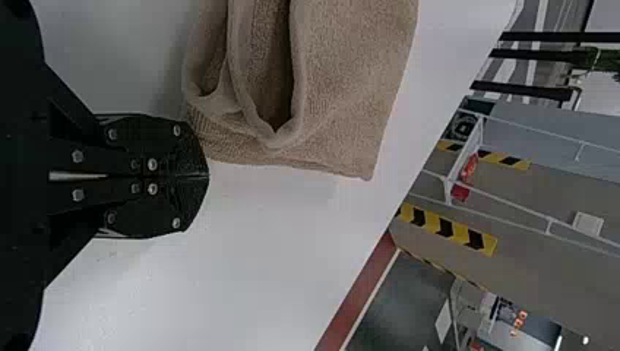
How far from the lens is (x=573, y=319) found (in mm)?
1968

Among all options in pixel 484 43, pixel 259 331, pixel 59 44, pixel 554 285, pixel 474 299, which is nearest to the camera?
pixel 59 44

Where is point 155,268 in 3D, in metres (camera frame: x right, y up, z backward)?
(-0.112, -0.066, -0.222)

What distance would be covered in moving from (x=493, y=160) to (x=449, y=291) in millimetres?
4714

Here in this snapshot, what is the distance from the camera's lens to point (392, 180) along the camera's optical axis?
469 mm

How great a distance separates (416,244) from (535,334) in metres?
12.516

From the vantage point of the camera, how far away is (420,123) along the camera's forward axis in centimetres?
48.9

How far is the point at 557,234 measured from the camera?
1779 mm

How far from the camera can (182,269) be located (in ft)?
0.783

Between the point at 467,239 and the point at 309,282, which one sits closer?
the point at 309,282

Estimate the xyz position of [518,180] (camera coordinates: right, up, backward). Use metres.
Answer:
(1.335, -0.042, -2.067)

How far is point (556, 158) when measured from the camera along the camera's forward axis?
2043mm

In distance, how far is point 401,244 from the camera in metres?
2.757

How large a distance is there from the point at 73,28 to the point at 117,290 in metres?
0.156

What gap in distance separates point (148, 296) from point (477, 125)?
2170 millimetres

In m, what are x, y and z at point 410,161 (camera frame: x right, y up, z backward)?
(0.150, 0.020, -0.499)

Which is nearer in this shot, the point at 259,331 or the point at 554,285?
the point at 259,331

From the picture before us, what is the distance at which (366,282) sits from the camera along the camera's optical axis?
2.681 metres

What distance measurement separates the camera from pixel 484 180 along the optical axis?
2.153 metres

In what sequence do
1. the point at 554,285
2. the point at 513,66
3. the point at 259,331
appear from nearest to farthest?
the point at 259,331
the point at 554,285
the point at 513,66

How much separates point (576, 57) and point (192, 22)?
96.28 inches

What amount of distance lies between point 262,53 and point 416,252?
2.746 m

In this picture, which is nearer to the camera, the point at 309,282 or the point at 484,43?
the point at 309,282
